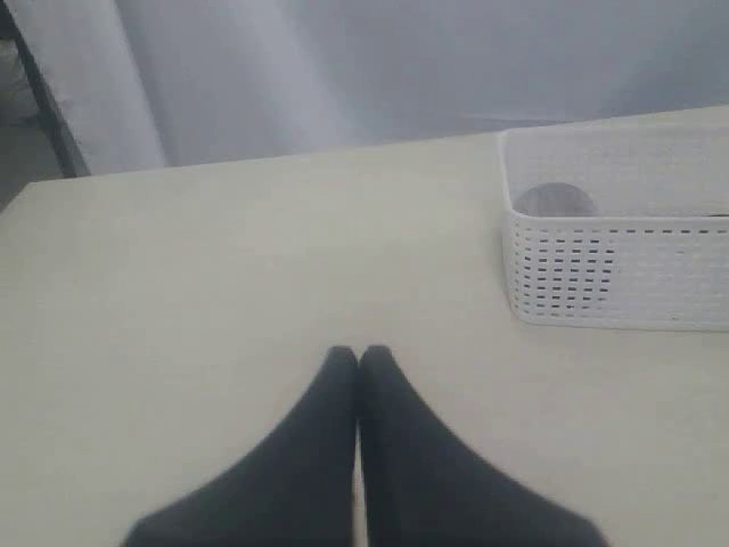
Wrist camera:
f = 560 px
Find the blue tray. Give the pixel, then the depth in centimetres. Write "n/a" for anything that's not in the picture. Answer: n/a
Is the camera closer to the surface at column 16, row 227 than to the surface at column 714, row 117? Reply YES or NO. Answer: YES
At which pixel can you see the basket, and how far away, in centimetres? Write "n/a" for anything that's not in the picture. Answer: column 614, row 244, 35 cm
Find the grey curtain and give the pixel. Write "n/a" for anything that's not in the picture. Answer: column 342, row 68
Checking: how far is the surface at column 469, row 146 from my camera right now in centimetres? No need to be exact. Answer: 66 cm
